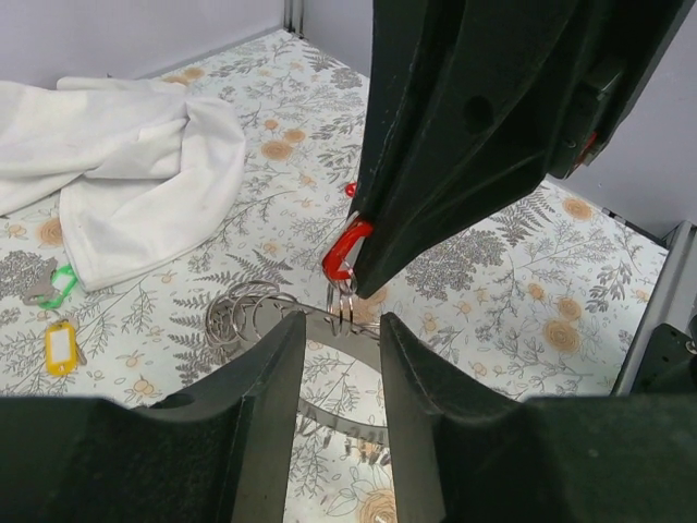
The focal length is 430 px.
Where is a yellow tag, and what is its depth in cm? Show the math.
Pixel: (61, 345)
Edges: (46, 349), (76, 347)
Size in the image = √((76 − 46)² + (349 − 347)²) = 30 px
Physical size ≈ 2.4 cm
Depth = focal length × physical size ÷ size in the image = 430 × 2.4 ÷ 30 = 34.4 cm
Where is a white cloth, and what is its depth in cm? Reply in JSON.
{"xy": [142, 155], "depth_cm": 44.9}
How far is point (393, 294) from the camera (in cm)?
44.2
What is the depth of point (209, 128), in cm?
47.7
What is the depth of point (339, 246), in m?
0.133
